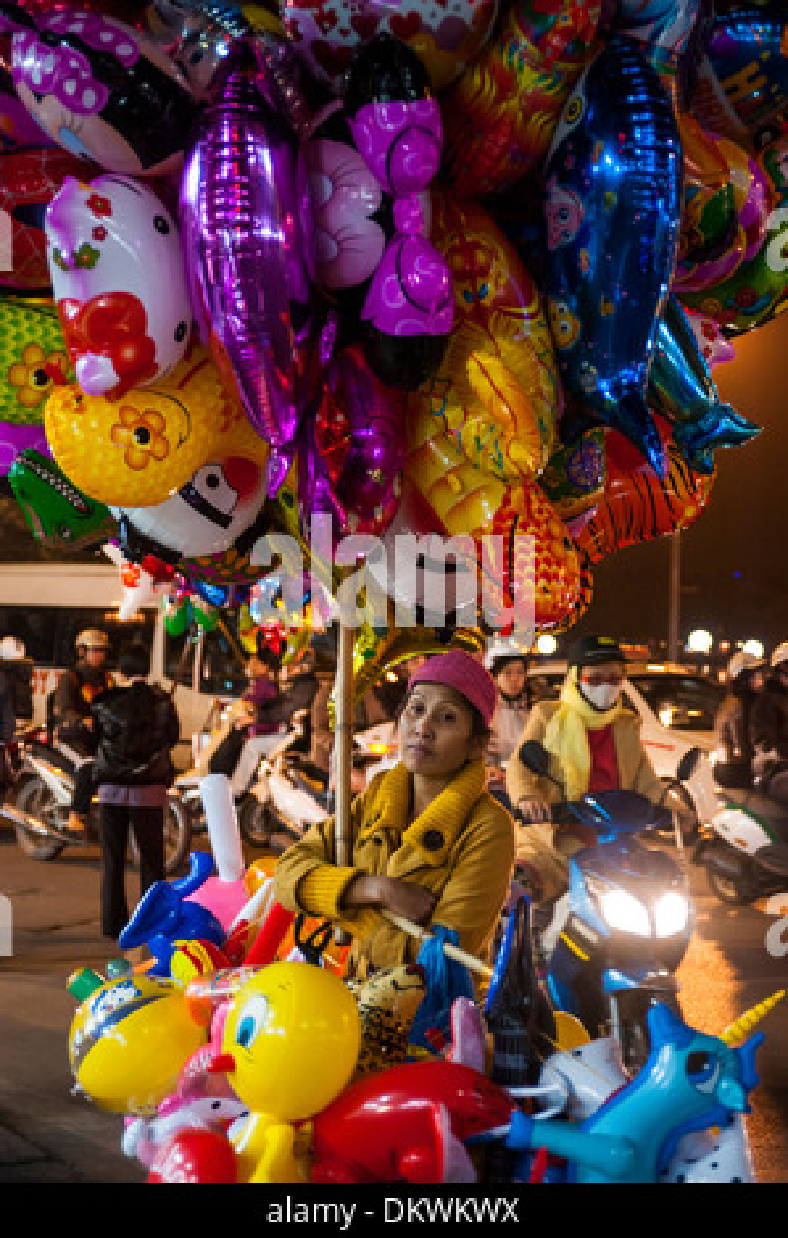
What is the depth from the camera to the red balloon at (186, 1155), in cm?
226.2
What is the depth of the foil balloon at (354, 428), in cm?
260.9
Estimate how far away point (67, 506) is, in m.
2.913
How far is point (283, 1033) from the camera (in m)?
2.291
